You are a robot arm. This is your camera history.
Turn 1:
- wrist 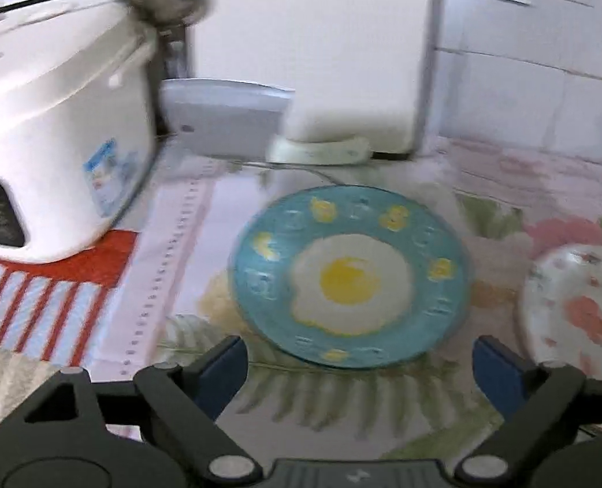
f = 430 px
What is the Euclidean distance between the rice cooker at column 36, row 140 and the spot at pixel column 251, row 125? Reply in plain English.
Somewhere around 24.8 cm.
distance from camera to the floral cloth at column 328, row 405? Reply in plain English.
29.9 cm.
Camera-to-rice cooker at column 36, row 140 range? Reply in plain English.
29.3 cm, roughly.
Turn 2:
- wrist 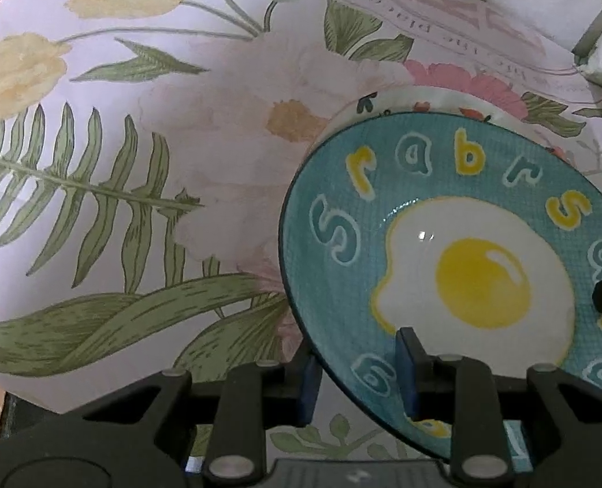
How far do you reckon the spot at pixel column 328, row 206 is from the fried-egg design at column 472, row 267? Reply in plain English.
About 7.5 cm.
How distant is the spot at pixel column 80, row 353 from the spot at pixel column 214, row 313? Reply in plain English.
7.0 cm
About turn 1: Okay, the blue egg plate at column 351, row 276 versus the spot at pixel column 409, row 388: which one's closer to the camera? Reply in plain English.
The spot at pixel column 409, row 388 is in front.
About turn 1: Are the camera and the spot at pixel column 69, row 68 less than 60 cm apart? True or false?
True
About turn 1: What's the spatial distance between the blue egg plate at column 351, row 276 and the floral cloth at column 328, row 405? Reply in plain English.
It's about 12.0 cm.
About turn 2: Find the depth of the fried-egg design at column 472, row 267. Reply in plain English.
I'd say 19.5 cm.
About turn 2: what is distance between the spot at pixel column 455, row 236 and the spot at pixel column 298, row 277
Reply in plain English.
About 8.9 cm, straight-line.
